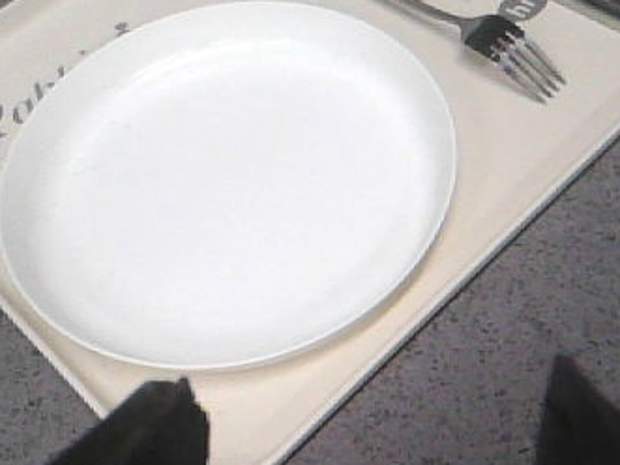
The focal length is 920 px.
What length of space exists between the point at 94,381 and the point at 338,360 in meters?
0.088

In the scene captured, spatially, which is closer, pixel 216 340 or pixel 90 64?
pixel 216 340

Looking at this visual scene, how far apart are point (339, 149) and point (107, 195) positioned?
0.099m

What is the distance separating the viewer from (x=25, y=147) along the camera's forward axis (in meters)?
0.391

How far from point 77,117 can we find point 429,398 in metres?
0.199

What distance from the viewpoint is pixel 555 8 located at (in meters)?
0.420

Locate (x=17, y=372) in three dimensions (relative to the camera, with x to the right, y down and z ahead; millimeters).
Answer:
(-109, 52, 353)

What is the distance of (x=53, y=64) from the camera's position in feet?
1.464

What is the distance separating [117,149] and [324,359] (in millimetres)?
140

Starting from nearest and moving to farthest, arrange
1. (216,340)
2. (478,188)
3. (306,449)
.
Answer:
(306,449) → (216,340) → (478,188)

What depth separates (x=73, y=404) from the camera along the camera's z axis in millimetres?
341

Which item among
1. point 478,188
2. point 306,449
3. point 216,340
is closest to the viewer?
point 306,449

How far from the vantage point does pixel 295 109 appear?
401mm

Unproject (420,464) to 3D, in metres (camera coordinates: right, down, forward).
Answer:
(0.037, 0.078, 0.308)

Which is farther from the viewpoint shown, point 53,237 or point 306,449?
point 53,237

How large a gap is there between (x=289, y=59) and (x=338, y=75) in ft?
0.084

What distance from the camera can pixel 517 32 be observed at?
1.294 feet

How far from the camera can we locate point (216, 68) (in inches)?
16.62

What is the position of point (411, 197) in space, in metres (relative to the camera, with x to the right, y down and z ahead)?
(0.040, -0.014, 0.362)

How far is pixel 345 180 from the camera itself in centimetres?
37.5

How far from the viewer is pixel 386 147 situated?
381 mm

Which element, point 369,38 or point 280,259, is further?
point 369,38

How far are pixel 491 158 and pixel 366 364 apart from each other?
0.108 m
